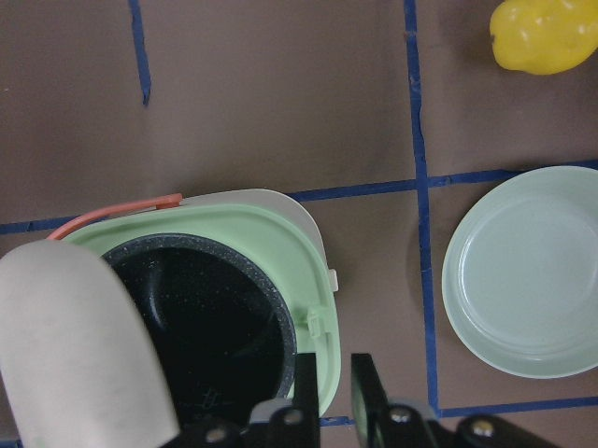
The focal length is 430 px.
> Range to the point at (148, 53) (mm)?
approximately 393 millimeters
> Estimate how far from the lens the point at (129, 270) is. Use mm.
approximately 301 millimeters
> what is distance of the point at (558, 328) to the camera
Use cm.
approximately 41.3 centimeters
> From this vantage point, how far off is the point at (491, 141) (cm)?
approximately 39.4 centimeters
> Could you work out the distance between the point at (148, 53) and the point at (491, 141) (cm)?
approximately 32.3 centimeters
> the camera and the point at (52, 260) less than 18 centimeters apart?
no
